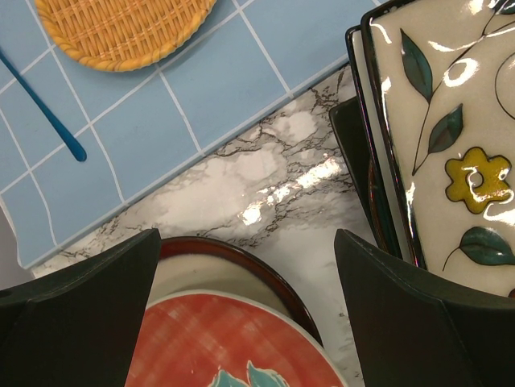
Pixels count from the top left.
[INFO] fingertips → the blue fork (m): 0.224
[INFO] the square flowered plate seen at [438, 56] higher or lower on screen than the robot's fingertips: higher
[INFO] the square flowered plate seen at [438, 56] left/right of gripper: right
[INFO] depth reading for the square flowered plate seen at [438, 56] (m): 0.163
